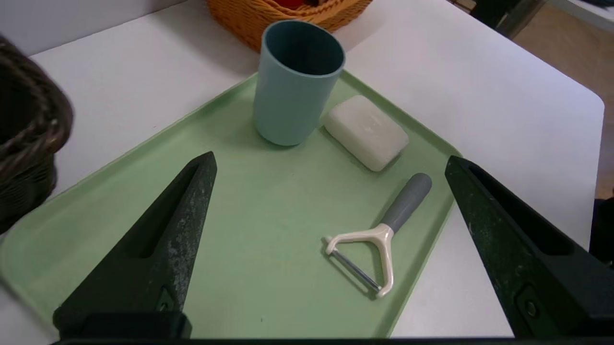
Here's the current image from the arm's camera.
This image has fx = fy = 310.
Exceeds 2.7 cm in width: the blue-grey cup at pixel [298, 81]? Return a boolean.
True
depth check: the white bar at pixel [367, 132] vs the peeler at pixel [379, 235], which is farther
The white bar.
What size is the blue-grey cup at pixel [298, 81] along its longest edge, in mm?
117 mm.
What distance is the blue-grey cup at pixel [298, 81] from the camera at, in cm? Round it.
24 cm.
